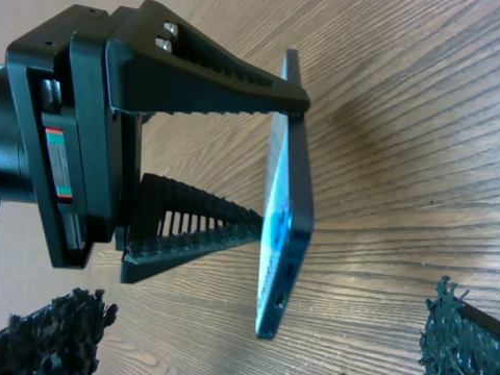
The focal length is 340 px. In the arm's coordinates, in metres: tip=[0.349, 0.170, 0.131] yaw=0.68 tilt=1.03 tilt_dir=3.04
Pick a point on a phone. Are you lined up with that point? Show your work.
Phone: pixel (288, 201)
Where the gripper would land if lowered vertically: (466, 288)
Error right in the image ≈ 0.002 m
Error up in the image ≈ 0.032 m
Image right, in the arm's axes = (cos(yaw), sin(yaw)) = (cos(0.68), sin(0.68)) = (0.778, 0.629)
Image up, in the arm's axes = (-sin(yaw), cos(yaw)) = (-0.629, 0.778)
Move = error right * image right + error up * image up = 0.002 * (0.778, 0.629) + 0.032 * (-0.629, 0.778) = (-0.019, 0.026) m
Goal = tip + move = (0.349, 0.170) + (-0.019, 0.026) = (0.330, 0.196) m
Length of the move = sqrt((-0.019)^2 + 0.026^2) = 0.032 m
Lined up (within 0.02 m)? 0.032 >= 0.02, so no
